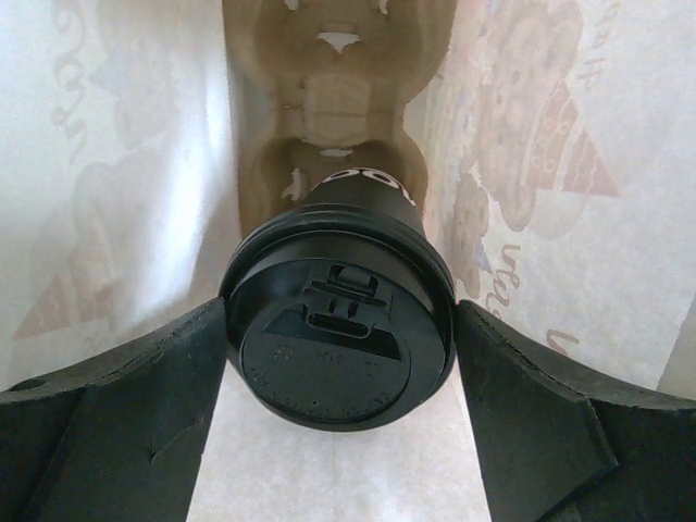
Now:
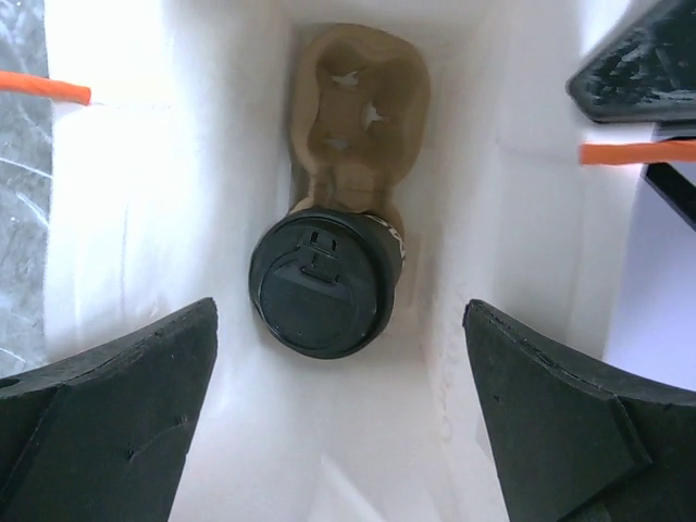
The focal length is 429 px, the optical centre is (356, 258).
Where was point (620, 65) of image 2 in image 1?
moved
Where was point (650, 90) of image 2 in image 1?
moved
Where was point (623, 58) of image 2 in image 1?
moved
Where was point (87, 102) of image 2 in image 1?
out of view
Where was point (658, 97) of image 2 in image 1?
moved
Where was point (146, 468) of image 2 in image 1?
on the gripper
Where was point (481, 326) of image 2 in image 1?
on the gripper
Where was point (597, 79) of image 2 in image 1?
moved
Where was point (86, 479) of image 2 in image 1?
on the gripper
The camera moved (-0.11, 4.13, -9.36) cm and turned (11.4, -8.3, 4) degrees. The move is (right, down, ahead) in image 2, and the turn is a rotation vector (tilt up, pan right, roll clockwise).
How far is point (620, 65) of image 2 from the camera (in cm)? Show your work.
Same point in image 1: it moved, so can't triangulate
Depth by eye ≈ 9.6 cm
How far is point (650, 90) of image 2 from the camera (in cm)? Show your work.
Same point in image 1: it moved, so can't triangulate
Depth by eye ≈ 9.3 cm
